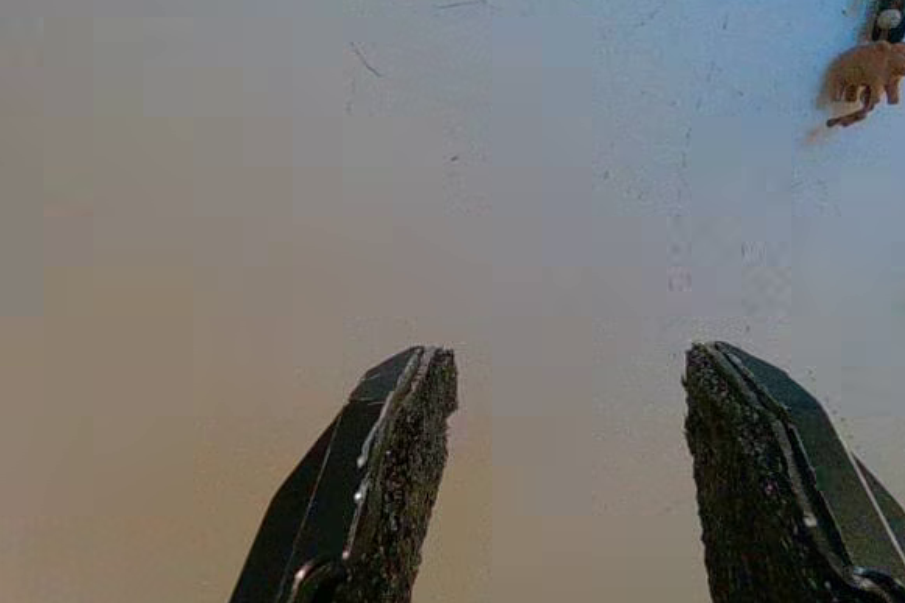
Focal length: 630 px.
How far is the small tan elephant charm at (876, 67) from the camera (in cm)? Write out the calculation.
True span ~ 2.0 cm
Edges: (866, 44), (894, 103)
Span in pixels = sqrt((894 - 866)**2 + (103 - 44)**2) = 65 px
Distance from the camera = focal length * true span / span in pixels = 630 * 2.0 / 65 = 19.4 cm
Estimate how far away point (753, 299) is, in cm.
24.0
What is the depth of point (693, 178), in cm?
22.1
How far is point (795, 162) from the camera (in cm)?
21.6
